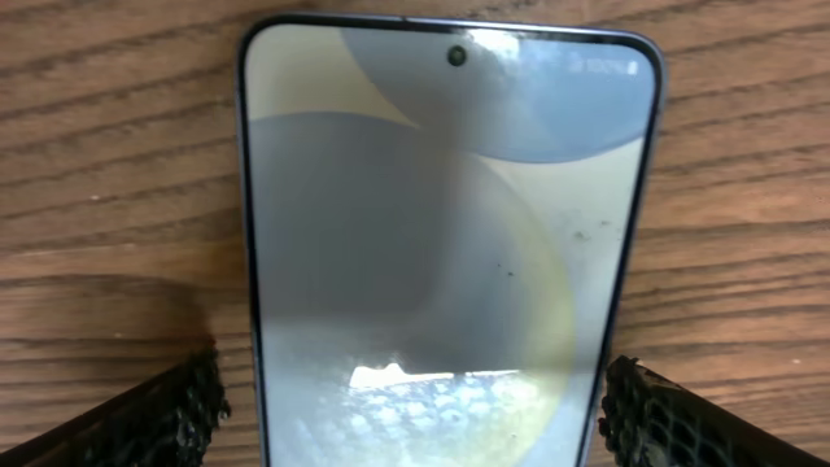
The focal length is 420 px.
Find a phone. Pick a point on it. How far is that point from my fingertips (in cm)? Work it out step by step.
Where the fingertips would meet: pixel (411, 383), depth: about 9.5 cm
Phone: pixel (448, 136), depth: about 7.5 cm
Forward = object depth - fingertip depth = 7.5 - 9.5 = -2.0 cm
Right of the fingertips: about 0.7 cm
Down from the fingertips: about -5.1 cm
Distance = sqrt(forward^2 + right^2 + down^2) = sqrt((-2.0)^2 + 0.7^2 + (-5.1)^2) = 5.5 cm
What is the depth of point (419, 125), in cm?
7.4
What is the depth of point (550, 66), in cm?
7.2
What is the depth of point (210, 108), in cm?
7.9
